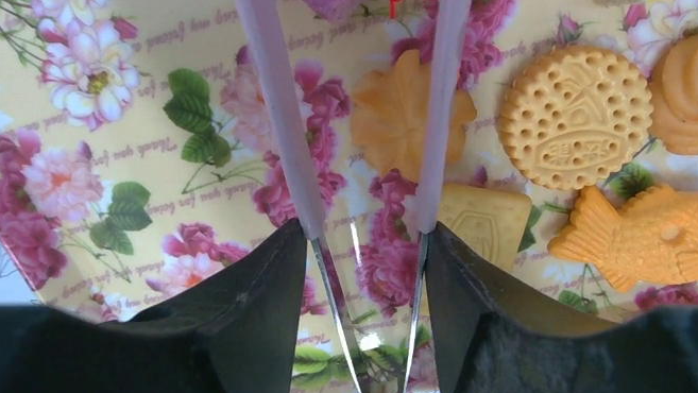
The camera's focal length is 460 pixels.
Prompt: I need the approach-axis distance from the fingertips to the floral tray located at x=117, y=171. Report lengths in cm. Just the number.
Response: 3.0

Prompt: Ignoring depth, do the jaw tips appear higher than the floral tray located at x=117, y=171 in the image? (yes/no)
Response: no

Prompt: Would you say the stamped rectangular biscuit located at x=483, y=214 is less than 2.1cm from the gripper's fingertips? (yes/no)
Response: no

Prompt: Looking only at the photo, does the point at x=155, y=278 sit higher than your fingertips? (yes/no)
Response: no

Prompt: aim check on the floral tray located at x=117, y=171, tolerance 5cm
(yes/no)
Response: no

